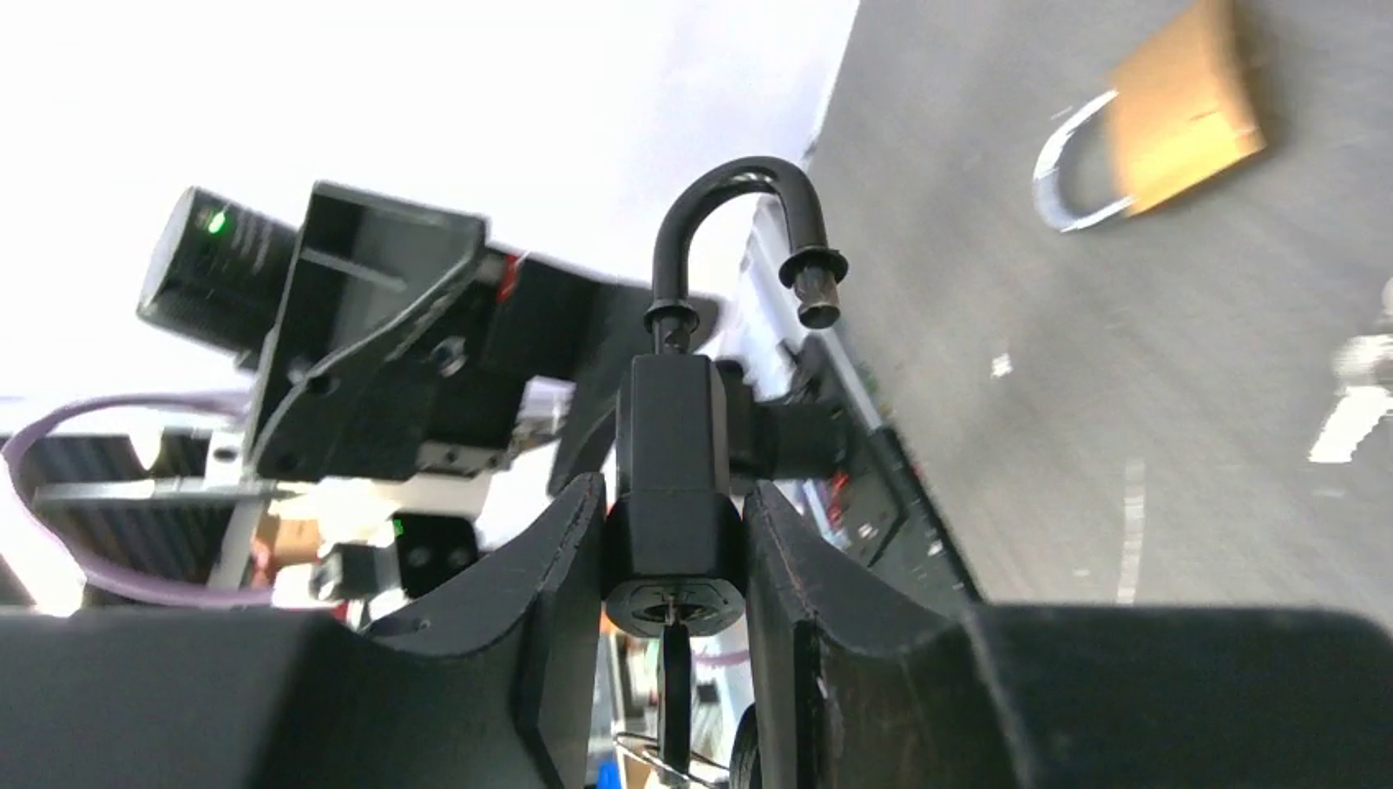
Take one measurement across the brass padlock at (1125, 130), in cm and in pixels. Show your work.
Real span ≈ 10.0 cm
Endpoints: (1034, 178), (1243, 68)
Span in the image = sqrt((1243 - 1034)^2 + (178 - 68)^2) = 236 px
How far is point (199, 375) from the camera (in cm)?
76.9
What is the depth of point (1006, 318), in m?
0.379
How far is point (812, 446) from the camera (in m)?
0.525
